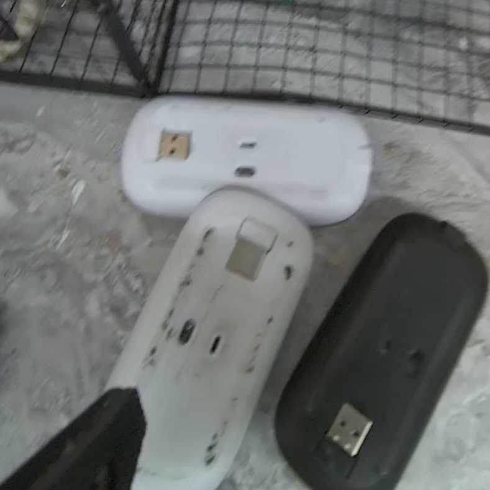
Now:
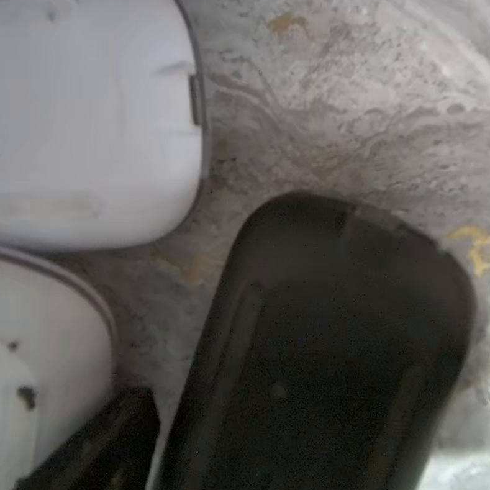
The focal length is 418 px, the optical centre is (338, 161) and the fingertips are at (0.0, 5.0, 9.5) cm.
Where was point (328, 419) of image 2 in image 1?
[423, 305]
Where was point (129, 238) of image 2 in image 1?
[333, 216]
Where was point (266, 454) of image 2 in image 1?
[394, 322]
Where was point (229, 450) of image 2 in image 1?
[376, 317]
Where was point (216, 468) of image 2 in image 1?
[368, 324]
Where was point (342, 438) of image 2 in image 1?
[432, 320]
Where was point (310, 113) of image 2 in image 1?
[399, 187]
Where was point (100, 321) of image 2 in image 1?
[312, 254]
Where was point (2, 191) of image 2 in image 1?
[287, 182]
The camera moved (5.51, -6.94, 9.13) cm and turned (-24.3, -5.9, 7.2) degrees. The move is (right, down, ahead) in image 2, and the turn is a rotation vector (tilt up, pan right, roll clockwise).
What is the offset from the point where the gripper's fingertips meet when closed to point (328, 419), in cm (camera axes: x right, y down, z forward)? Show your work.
Same point in image 1: (423, 305)
Lens distortion: small
With the camera's turn undone = (423, 305) rotated by (24.3, 5.9, -7.2) degrees = (470, 110)
Disparity in y = 110 - 419 = -309 px
Pixels from centre = 110 - 161 = -51 px
Depth = (focal length * move down - pixels from centre * move ahead) / disparity = (418 * (-6.94) - (-51) * 9.13) / (-309) = (-2900.92 - (-465.63)) / (-309) = -2435.29 / (-309) = 7.9 cm
Right of the camera ~ -0.2 cm
Down from the camera ~ 4.5 cm
Offset = (right, down, depth) - fingertips = (-0.2, 4.5, 7.9) - (0.0, 5.0, 9.5) = (-0.2, -0.5, -1.6) cm
Between the fingers? maybe
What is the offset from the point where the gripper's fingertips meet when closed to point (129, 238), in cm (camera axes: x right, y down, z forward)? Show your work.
Same point in image 1: (333, 216)
Lens distortion: small
With the camera's turn undone = (333, 216) rotated by (24.3, 5.9, -7.2) degrees = (373, 32)
Disparity in x = 373 - 129 = 244 px
Pixels from centre = 373 - 338 = 35 px
Depth = (focal length * move right - pixels from centre * move ahead) / disparity = (418 * 5.51 - 35 * 9.13) / 244 = (2303.18 - 319.55) / 244 = 1983.63 / 244 = 8.1 cm
Right of the camera = (x - centre x) * depth / focal length = (129 - 338) * 8.1 / 418 = -4.0 cm
Down from the camera = (y - centre y) * depth / focal length = (238 - 161) * 8.1 / 418 = 1.5 cm
Offset = (right, down, depth) - fingertips = (-4.0, 1.5, 8.1) - (0.0, 5.0, 9.5) = (-4.0, -3.5, -1.4) cm
Between the fingers? no
